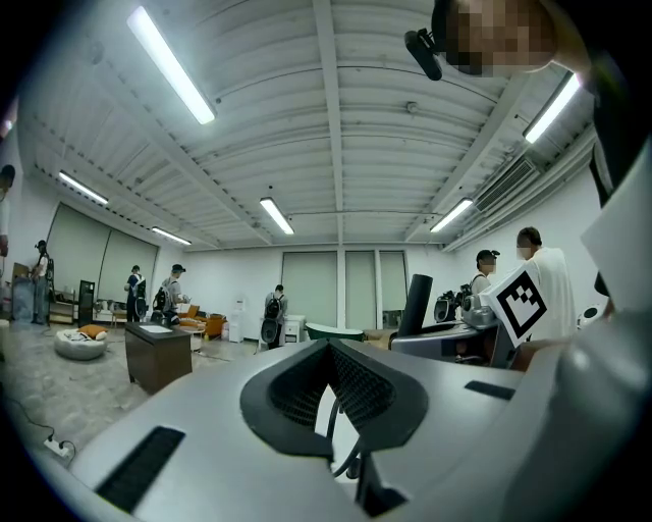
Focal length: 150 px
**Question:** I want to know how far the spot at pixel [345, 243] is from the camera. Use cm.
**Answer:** 389.6 cm

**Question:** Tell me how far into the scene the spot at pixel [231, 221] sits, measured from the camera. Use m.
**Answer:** 3.222 m

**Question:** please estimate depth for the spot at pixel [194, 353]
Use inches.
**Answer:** 85.9 in

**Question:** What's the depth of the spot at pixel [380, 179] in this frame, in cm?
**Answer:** 205.1 cm

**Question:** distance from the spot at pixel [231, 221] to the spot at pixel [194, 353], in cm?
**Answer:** 294.1 cm

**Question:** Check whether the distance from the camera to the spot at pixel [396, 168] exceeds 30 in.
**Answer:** yep

